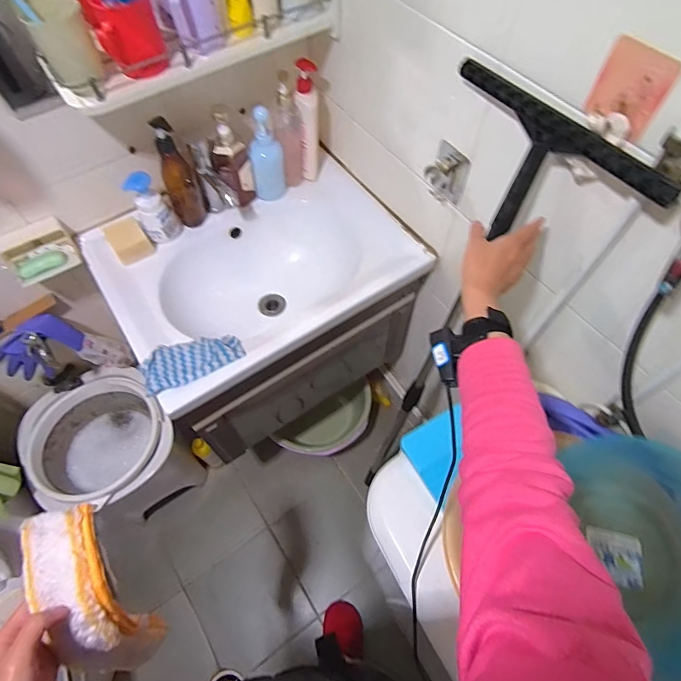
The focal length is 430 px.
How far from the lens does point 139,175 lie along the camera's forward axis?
841 mm

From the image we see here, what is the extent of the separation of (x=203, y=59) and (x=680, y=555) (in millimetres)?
992

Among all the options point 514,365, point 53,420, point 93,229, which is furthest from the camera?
point 53,420

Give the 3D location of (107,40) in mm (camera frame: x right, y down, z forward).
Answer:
(-341, -439, 634)

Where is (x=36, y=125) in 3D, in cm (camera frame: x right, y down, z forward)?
(-52.5, -37.2, 74.8)

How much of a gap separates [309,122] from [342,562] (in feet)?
4.19

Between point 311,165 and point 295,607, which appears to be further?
point 295,607

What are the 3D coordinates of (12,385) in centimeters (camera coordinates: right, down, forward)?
(-86.0, 11.7, 113.6)

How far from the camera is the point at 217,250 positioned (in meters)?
1.02

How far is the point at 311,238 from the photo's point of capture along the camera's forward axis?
1.06m

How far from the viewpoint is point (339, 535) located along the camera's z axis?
143.2cm

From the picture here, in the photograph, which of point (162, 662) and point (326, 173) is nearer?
point (326, 173)

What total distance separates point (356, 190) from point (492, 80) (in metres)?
0.51

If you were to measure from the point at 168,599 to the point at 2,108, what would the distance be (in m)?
1.35

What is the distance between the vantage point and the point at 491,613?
249 millimetres

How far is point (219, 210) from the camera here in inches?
39.92

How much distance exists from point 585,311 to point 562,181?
196mm

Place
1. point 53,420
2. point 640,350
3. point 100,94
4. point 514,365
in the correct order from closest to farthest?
point 514,365
point 640,350
point 100,94
point 53,420

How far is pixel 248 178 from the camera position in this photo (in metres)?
0.96

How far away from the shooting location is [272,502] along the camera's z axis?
1.49 meters

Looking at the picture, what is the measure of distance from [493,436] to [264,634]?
4.161ft

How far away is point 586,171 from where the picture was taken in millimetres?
528

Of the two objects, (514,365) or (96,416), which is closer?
(514,365)
